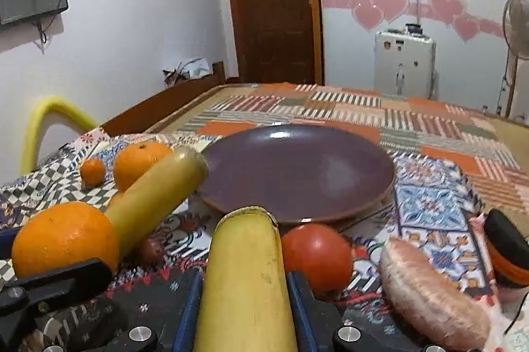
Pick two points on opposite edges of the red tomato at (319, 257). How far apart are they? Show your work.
True size ≈ 4.7 cm
Edges: (287, 231), (350, 282)
Size in pixels = √((350 - 287)² + (282 - 231)²) = 81 px
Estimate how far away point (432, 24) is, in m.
1.377
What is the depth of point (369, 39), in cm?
166.5
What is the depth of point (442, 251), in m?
0.187
